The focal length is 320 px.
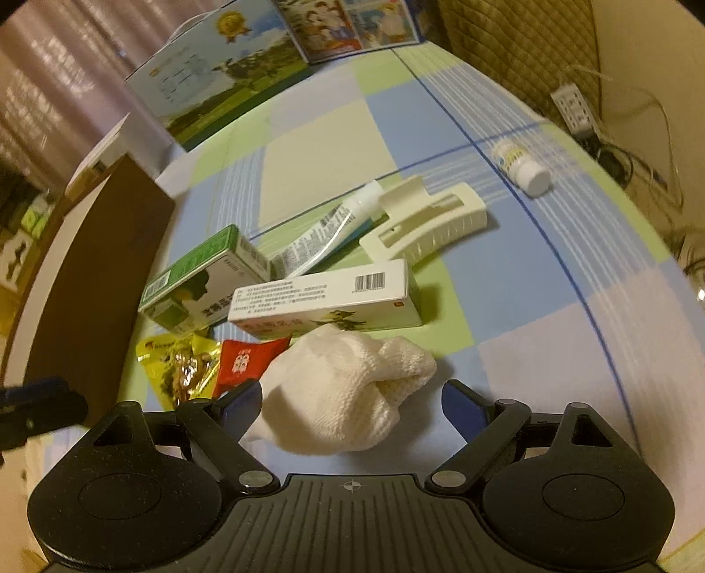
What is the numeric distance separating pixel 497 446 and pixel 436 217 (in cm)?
15.8

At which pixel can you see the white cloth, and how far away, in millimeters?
(334, 383), 121 millimeters

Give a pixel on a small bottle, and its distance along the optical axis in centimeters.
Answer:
[521,165], 19.6 centimeters

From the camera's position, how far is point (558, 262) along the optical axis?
179 millimetres

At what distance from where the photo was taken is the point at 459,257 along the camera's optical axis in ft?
0.687

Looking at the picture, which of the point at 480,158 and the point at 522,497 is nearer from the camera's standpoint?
the point at 522,497

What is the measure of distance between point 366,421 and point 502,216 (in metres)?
0.172

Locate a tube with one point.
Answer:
(326, 233)

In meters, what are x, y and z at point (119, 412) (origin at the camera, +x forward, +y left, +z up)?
(0.071, 0.066, -0.031)

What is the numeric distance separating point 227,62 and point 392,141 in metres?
0.341

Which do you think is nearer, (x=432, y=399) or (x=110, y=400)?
(x=432, y=399)

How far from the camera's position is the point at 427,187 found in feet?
0.816

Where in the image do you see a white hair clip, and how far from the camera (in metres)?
[427,229], 0.196 metres

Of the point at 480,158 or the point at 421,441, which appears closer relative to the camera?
the point at 421,441

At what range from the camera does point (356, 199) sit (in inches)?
9.23

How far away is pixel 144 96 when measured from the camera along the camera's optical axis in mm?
378

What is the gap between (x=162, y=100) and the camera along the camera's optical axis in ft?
1.311

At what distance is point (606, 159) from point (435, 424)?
0.692 metres

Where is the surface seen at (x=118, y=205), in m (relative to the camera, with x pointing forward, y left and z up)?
(0.311, 0.285, 0.119)

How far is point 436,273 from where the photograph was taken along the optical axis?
0.211 meters

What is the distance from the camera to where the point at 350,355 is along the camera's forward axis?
128 mm
